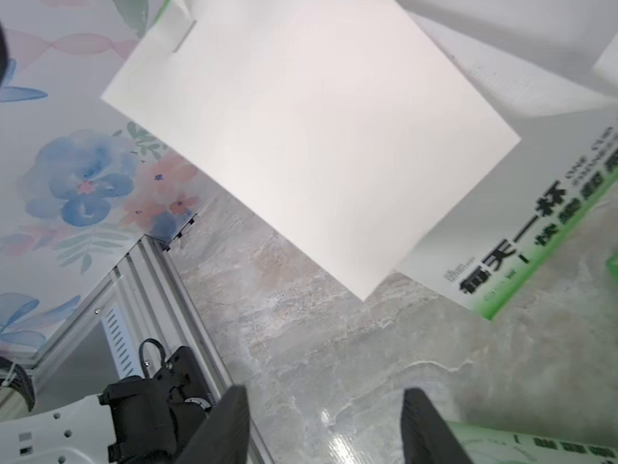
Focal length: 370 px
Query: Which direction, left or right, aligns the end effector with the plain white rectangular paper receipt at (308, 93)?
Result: Left
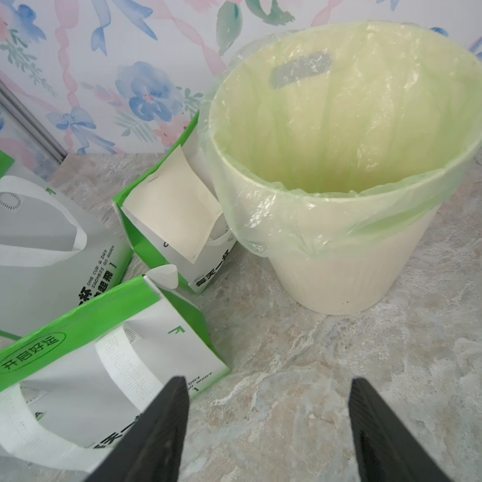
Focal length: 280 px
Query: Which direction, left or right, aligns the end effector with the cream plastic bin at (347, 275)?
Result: Right
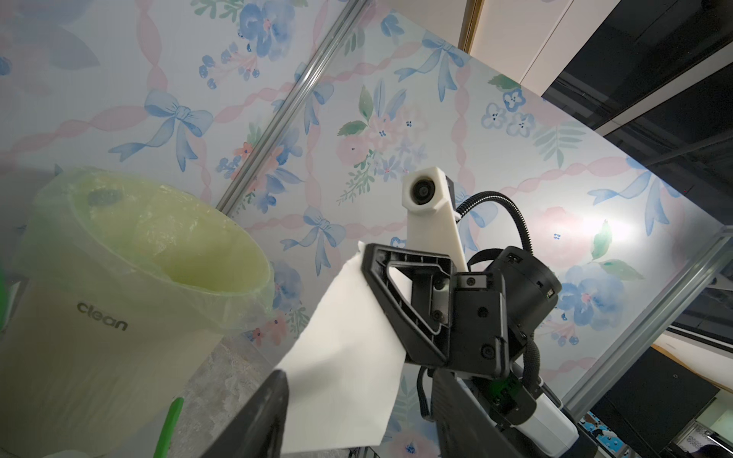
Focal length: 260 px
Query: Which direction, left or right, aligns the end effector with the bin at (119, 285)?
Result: Left
